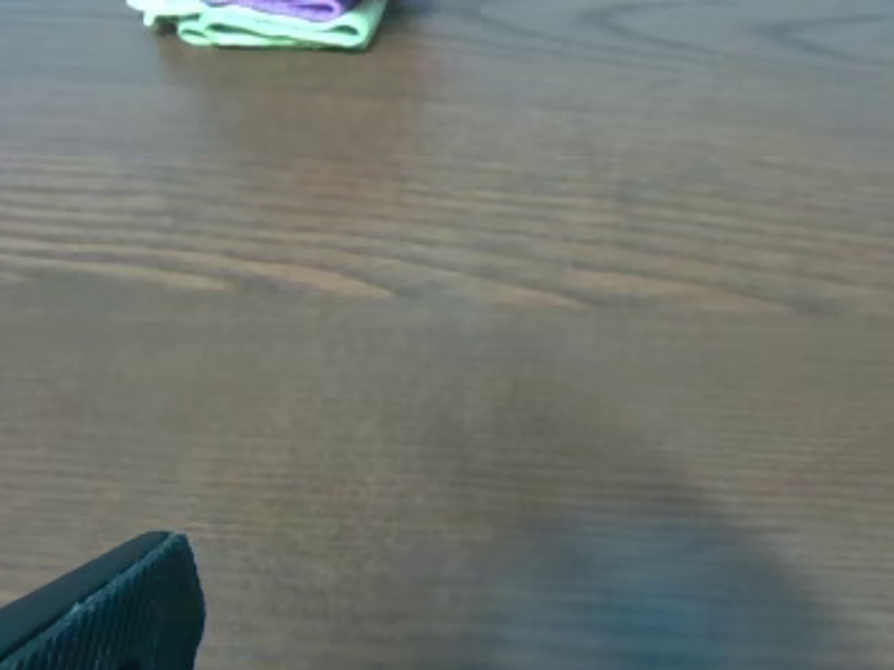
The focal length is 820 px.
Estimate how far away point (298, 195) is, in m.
0.36
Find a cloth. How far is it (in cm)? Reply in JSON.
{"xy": [227, 26], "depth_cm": 43.7}
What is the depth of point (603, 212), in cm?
36.9
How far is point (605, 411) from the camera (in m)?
0.29
